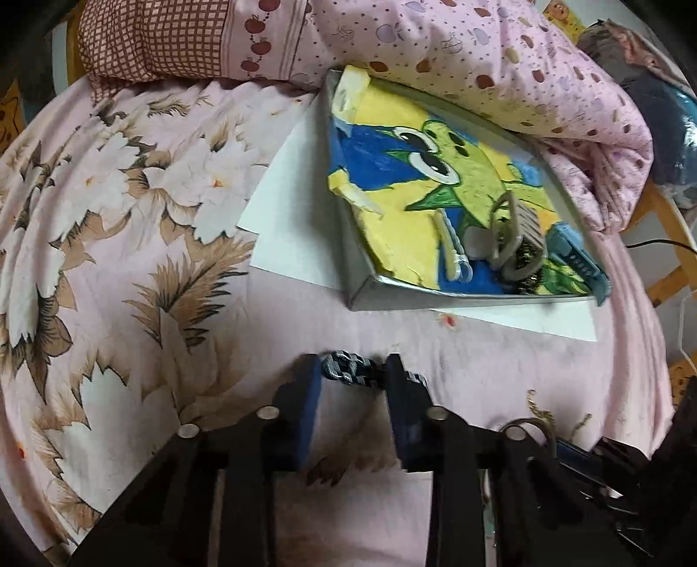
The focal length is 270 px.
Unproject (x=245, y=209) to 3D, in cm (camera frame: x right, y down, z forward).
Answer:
(-6.2, -5.0, 14.5)

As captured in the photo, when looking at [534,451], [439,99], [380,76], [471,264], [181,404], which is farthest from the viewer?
[439,99]

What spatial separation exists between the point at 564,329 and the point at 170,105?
444 mm

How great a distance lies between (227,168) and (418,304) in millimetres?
151

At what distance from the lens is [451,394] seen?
0.133m

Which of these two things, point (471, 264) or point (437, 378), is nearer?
point (437, 378)

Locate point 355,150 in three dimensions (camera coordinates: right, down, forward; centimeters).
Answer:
(0.4, -11.6, 19.5)

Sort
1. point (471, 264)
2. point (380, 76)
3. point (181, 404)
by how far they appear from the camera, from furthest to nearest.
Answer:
1. point (380, 76)
2. point (471, 264)
3. point (181, 404)

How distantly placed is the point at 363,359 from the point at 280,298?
5.0 cm

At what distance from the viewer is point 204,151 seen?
0.486 ft

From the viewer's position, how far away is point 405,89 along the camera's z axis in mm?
228

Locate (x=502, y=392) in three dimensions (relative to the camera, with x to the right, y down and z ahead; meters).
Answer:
(0.098, 0.063, 0.143)

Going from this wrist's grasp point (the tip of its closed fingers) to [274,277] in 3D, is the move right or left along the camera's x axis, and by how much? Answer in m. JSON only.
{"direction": "left", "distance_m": 0.038}

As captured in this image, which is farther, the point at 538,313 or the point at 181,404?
the point at 538,313

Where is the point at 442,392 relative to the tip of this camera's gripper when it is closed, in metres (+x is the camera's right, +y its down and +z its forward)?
(0.050, 0.018, 0.001)

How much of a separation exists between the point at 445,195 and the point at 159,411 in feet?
0.799

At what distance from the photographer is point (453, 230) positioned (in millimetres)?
176

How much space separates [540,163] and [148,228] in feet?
1.611

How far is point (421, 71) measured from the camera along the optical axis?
0.189 meters

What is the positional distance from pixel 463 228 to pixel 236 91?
0.250 metres

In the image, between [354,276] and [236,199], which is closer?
[354,276]

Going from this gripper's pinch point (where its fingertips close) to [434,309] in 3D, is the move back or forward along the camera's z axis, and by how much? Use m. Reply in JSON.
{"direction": "forward", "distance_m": 0.022}

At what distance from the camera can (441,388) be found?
0.132 metres

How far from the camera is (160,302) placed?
0.342 ft

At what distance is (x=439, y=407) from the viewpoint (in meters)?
0.082

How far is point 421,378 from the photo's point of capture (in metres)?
0.132

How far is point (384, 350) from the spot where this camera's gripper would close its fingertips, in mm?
19
